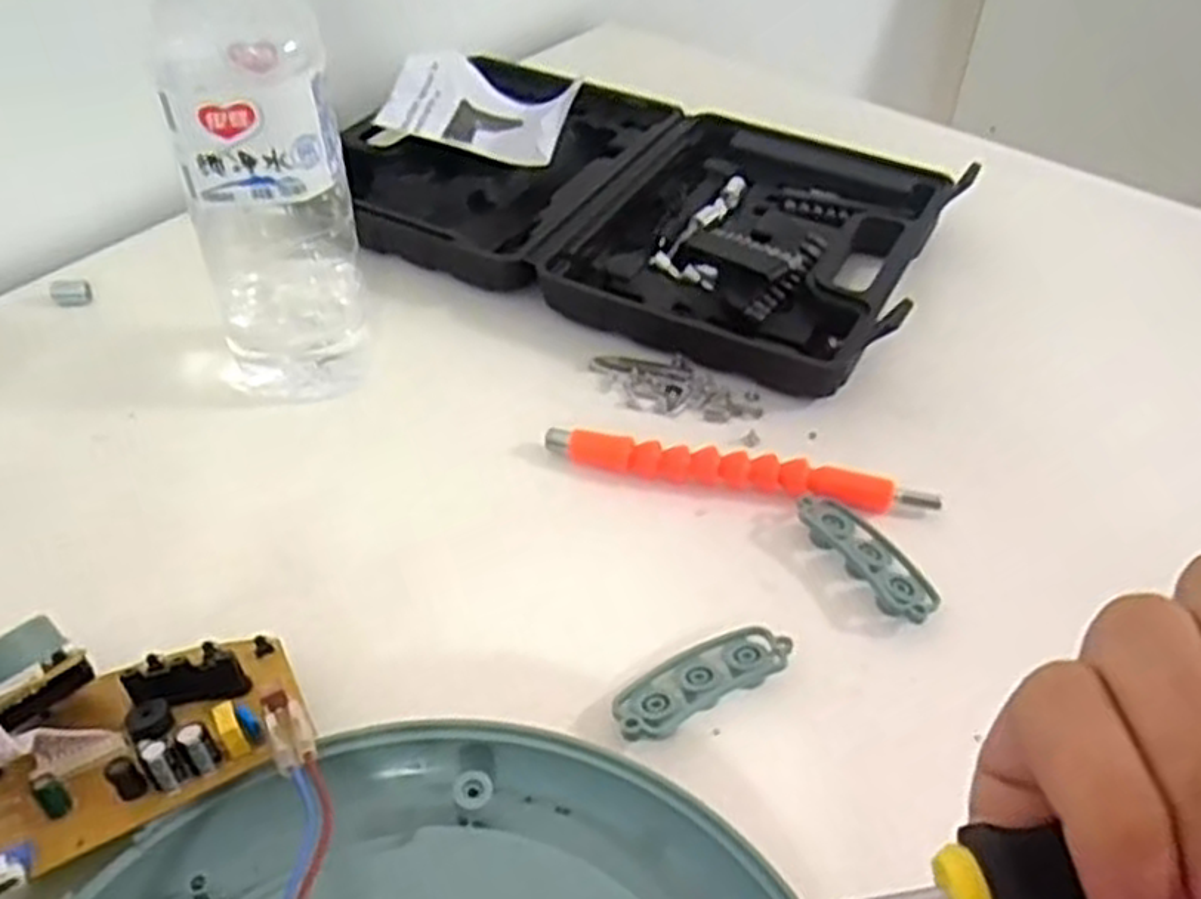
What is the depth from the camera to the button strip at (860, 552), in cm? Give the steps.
Opposite edges: (802, 497), (926, 619)
Real size across the view ≈ 7.1 cm
Apparent size = √((926 - 802)² + (619 - 497)²) = 174 px
Focal length ≈ 1020 px
Distance = focal length · real size / apparent size = 1020 · 7.1 / 174 = 41.6 cm
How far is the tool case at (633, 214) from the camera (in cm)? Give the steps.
Opposite edges: (343, 133), (920, 254)
Real size across the view ≈ 33.9 cm
Apparent size = √((920 - 343)² + (254 - 133)²) = 590 px
Distance = focal length · real size / apparent size = 1020 · 33.9 / 590 = 58.6 cm
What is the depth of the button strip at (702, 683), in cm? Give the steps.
Opposite edges: (621, 734), (791, 638)
Real size across the view ≈ 7.0 cm
Apparent size = √((791 - 621)² + (734 - 638)²) = 195 px
Distance = focal length · real size / apparent size = 1020 · 7.0 / 195 = 36.6 cm
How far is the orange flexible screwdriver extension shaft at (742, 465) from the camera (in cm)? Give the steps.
Opposite edges: (544, 444), (940, 500)
Real size across the view ≈ 17.5 cm
Apparent size = √((940 - 544)² + (500 - 444)²) = 400 px
Distance = focal length · real size / apparent size = 1020 · 17.5 / 400 = 44.6 cm
